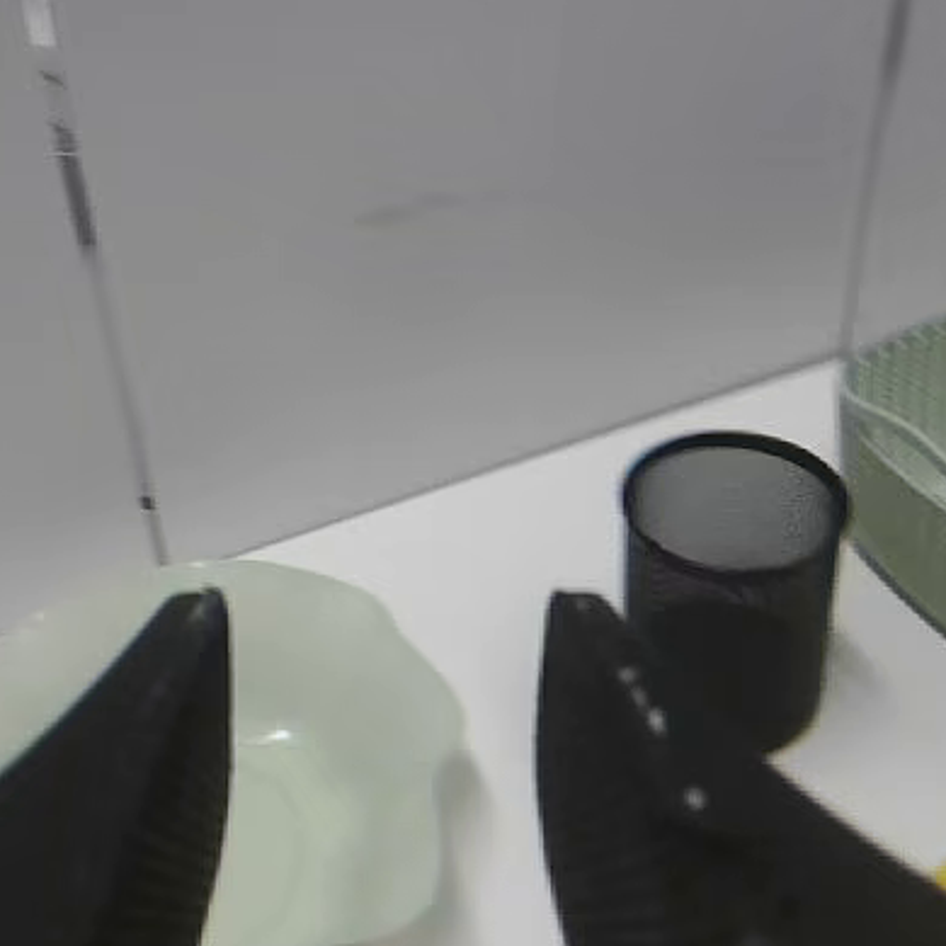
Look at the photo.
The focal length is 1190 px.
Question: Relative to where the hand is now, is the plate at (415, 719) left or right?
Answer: The answer is right.

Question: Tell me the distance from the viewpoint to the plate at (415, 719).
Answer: Roughly 0.438 m.

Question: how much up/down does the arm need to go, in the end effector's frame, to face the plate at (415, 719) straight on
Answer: Looks like 0.205 m down.

